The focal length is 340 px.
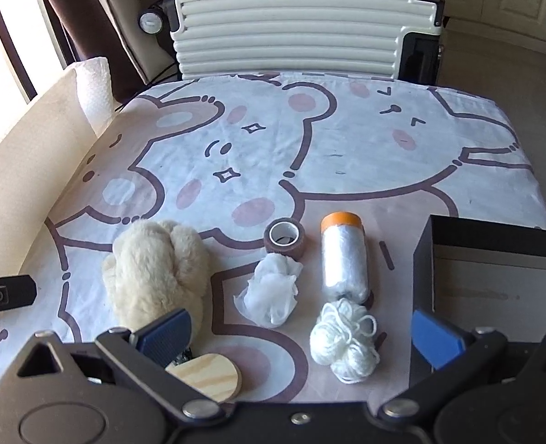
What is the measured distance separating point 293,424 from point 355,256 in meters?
0.268

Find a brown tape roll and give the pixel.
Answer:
(283, 235)

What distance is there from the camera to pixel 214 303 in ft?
1.106

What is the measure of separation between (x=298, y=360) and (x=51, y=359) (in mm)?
251

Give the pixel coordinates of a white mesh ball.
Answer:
(272,289)

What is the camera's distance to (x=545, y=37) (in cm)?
94.3

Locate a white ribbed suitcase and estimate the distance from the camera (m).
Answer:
(306,32), 0.521 m

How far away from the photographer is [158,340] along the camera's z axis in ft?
0.335

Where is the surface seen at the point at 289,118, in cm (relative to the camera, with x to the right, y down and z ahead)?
(2.3, -16.0, 51.0)

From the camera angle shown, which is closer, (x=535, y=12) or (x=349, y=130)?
(x=349, y=130)

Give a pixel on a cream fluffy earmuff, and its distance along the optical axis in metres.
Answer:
[157, 271], 0.286 metres

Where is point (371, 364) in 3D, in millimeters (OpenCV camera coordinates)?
(79, 116, 253)

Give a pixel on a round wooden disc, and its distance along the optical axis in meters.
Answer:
(209, 377), 0.269 meters

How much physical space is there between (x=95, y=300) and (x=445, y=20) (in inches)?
58.21

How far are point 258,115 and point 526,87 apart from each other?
0.968 meters

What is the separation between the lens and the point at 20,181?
1.332 ft

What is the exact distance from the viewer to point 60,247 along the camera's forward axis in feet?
1.384

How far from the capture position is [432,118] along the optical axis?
48.2 centimetres

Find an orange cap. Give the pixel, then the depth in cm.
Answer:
(341, 219), 33.2 cm

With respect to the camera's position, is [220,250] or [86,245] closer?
[220,250]

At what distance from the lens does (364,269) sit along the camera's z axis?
0.305 m

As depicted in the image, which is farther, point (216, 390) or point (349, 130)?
point (349, 130)

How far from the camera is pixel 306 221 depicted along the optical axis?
386 mm
